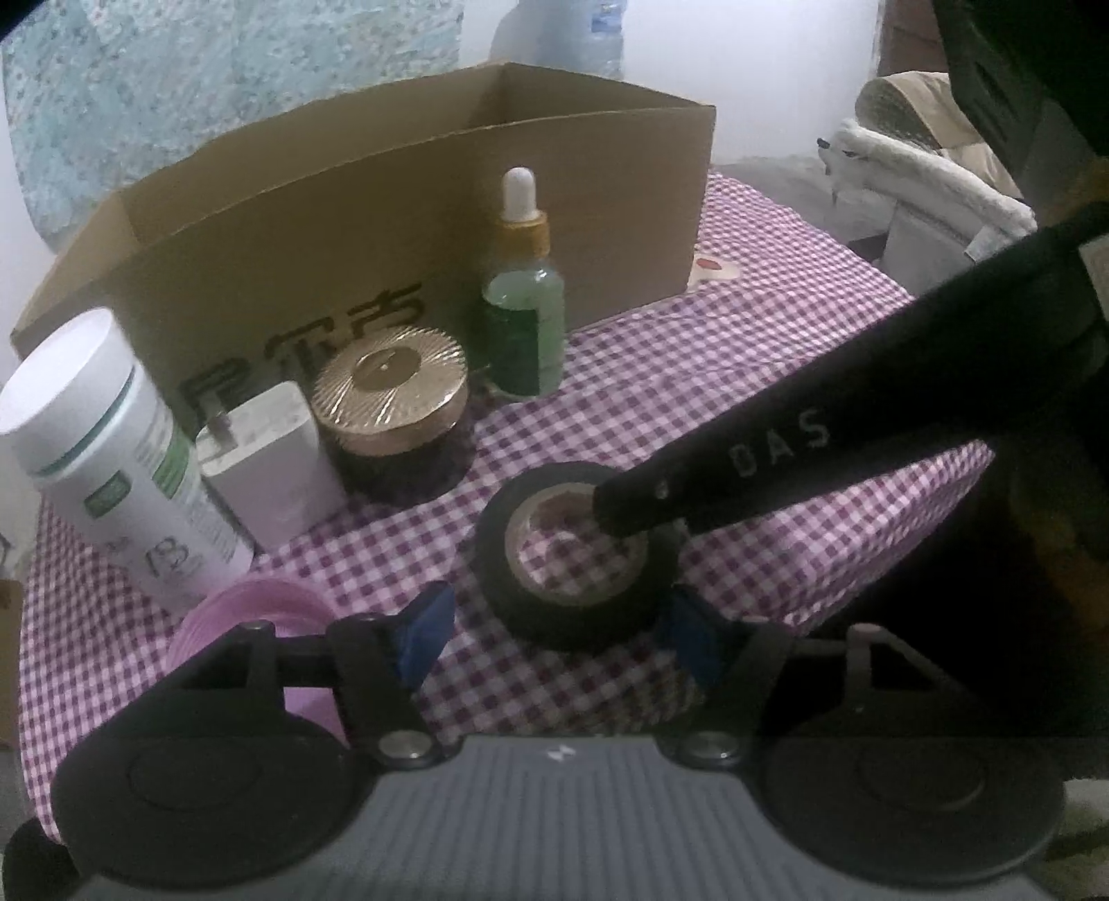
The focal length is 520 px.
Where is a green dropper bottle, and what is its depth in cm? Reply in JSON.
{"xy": [525, 305], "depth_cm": 19.1}
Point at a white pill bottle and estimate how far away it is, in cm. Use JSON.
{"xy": [147, 533], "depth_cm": 12.3}
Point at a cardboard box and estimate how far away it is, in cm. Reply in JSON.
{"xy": [333, 220], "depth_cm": 15.3}
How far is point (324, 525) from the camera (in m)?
0.19
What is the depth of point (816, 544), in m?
0.18
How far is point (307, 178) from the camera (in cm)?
13.5
